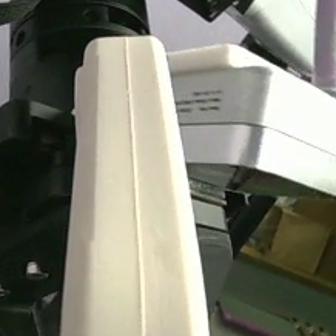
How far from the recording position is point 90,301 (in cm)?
6.3

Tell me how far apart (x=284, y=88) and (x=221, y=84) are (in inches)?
0.61

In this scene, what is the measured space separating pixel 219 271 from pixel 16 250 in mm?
65

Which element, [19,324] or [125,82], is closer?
[125,82]

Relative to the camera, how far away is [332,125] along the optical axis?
0.164 m

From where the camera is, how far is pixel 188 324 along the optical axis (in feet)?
0.206

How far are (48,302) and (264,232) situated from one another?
302.7 centimetres

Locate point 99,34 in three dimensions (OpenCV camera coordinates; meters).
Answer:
(-0.025, -0.047, 0.213)

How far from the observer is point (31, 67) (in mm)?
211

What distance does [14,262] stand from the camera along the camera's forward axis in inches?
7.24

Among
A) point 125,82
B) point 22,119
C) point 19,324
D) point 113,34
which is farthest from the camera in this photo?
point 113,34

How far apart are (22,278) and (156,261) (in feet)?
0.435

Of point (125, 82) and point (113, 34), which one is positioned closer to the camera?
point (125, 82)

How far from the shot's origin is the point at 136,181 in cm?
7.3

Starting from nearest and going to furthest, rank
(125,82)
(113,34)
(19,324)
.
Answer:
1. (125,82)
2. (19,324)
3. (113,34)

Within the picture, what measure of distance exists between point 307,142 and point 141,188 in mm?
95

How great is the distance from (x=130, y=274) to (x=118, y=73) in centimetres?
3.5

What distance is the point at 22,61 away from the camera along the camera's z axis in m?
0.216

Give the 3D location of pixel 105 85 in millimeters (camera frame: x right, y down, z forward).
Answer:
(-9, -12, 86)

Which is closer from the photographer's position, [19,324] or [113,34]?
[19,324]

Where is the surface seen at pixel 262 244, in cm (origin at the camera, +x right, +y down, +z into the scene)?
(48.5, 39.5, 318.9)

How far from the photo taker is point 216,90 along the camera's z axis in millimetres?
153

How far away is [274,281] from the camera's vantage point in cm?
306.8
